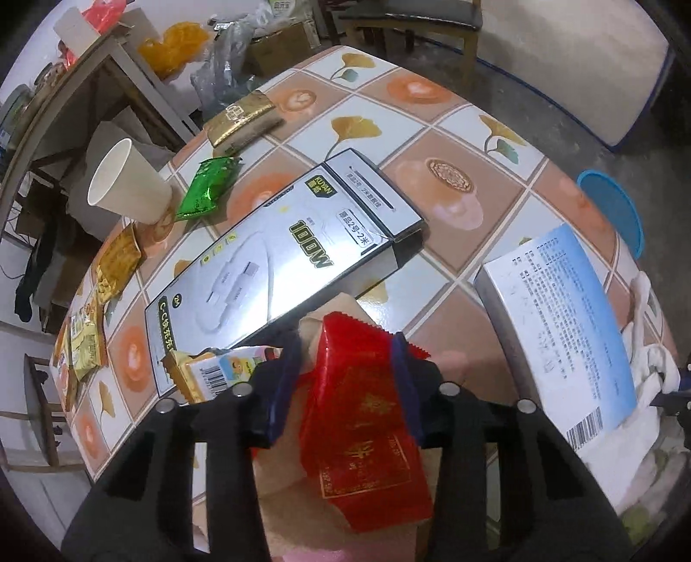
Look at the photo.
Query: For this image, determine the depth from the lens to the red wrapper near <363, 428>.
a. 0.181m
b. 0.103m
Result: b.
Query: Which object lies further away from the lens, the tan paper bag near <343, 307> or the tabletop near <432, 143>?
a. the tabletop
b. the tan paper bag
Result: a.
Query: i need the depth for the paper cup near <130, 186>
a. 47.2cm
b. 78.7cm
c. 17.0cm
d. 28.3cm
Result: c.
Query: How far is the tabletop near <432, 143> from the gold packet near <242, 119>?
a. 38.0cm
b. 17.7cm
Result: b.
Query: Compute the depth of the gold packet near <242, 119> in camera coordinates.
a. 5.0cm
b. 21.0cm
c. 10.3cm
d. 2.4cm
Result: b.
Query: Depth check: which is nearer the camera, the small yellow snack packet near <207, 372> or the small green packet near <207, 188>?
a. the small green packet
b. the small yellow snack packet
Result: b.
